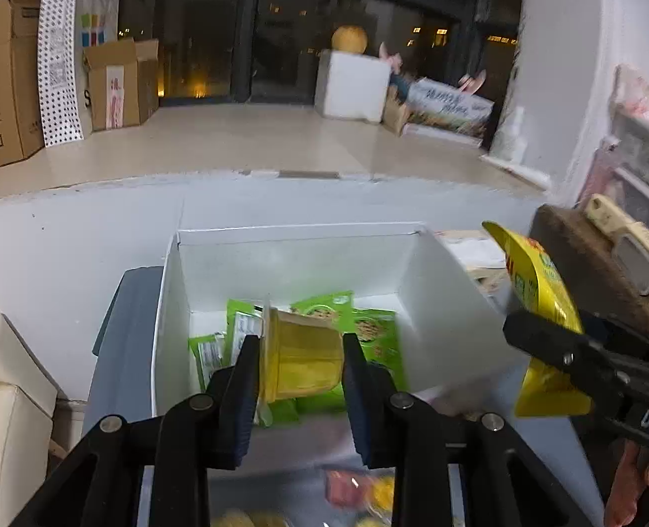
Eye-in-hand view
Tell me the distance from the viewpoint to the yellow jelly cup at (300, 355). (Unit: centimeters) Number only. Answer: 11.1
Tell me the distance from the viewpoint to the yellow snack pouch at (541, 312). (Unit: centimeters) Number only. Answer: 11.5
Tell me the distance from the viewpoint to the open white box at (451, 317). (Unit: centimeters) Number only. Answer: 31.6
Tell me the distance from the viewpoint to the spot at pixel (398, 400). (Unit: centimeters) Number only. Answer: 8.2
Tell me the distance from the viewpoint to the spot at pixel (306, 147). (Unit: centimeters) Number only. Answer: 50.4
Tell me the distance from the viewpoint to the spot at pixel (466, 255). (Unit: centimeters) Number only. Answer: 38.2
